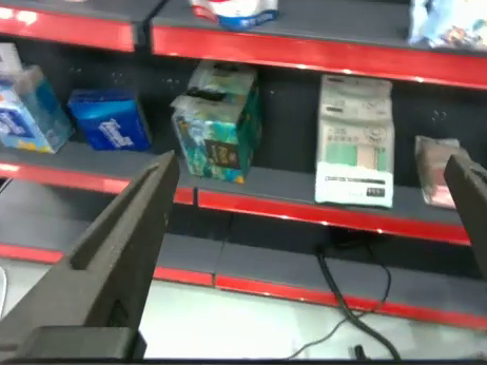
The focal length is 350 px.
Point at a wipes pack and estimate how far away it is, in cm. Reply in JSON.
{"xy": [238, 5], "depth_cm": 48.2}
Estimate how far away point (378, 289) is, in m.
1.078
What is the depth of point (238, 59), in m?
0.517
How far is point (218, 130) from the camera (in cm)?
71.3
